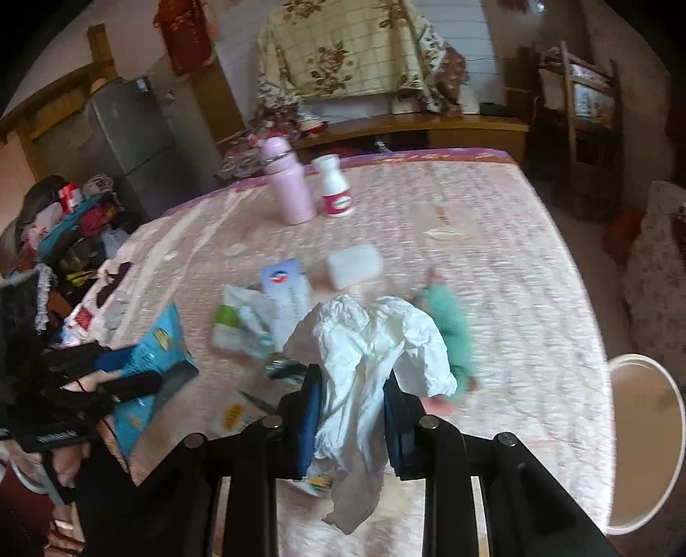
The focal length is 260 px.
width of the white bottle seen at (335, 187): 5 cm.
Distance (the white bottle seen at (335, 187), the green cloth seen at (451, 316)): 31 cm.
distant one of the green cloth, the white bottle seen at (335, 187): The white bottle.
